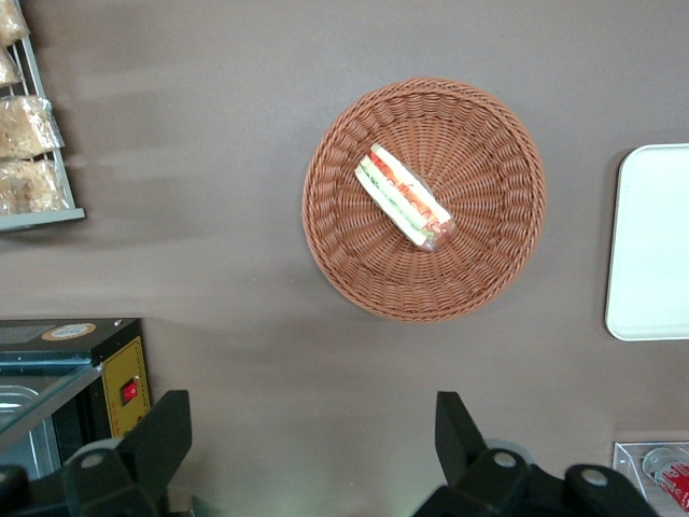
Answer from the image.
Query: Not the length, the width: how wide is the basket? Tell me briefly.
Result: Approximately 293 mm.
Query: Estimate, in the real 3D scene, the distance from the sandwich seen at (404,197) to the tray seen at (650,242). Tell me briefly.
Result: Around 363 mm.
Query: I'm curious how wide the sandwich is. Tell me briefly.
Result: Close to 52 mm.
